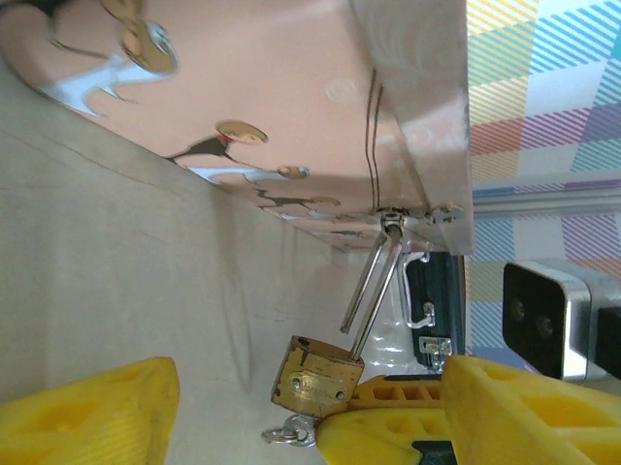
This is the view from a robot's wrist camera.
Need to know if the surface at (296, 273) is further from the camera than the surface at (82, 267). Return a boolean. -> True
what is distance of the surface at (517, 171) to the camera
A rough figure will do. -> 28 inches
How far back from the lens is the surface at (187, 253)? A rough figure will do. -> 5 inches
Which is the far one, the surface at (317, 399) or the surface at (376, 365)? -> The surface at (376, 365)
